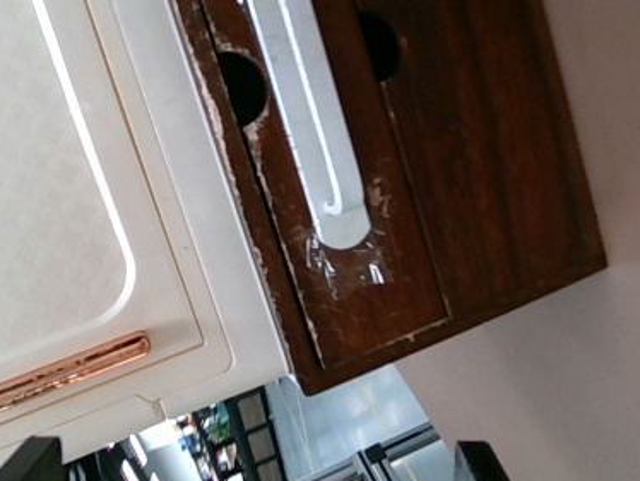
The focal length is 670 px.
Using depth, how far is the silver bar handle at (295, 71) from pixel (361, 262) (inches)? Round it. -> 4in
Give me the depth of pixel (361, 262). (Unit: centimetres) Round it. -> 38cm
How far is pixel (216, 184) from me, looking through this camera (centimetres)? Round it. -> 36cm
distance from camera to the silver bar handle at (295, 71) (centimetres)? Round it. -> 34cm
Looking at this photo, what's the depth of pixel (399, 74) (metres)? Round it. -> 0.37m
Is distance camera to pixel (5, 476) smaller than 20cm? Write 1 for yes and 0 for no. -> 1
